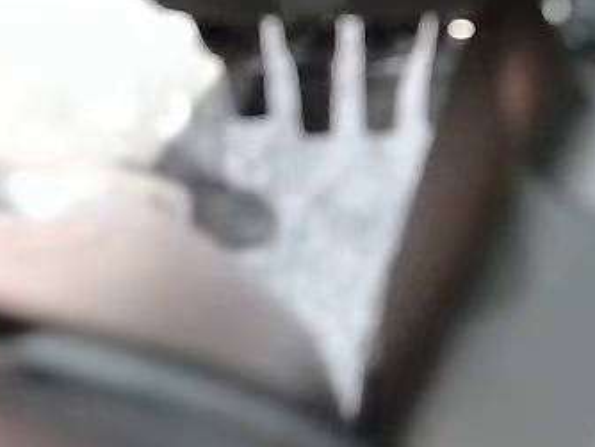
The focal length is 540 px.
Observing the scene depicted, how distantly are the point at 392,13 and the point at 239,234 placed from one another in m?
0.51

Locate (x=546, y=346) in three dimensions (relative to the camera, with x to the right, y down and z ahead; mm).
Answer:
(28, 14, 60)

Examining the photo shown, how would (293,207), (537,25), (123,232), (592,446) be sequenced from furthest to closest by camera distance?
(293,207), (123,232), (592,446), (537,25)

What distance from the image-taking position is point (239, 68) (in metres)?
0.13

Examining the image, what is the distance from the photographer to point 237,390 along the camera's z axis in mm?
86

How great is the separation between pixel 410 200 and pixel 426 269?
13 millimetres

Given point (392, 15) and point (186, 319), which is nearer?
point (392, 15)

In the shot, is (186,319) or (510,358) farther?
(186,319)

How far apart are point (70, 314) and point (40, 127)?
0.54m

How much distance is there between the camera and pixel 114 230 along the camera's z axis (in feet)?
0.36

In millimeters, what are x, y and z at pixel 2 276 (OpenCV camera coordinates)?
(-47, 8, 93)

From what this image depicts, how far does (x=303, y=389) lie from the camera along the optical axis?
0.09m

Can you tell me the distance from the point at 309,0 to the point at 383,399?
0.192 ft

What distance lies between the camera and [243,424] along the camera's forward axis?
8.3 centimetres

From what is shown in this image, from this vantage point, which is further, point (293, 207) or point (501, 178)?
point (293, 207)

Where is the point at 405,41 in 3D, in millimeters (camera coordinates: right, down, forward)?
(21, -35, 101)

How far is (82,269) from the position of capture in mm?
97

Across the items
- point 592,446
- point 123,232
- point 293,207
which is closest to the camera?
point 592,446

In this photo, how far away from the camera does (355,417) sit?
9.2 cm

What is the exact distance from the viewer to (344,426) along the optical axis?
88mm

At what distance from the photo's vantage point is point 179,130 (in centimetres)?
56.3

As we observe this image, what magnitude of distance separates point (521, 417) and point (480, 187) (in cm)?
3.5
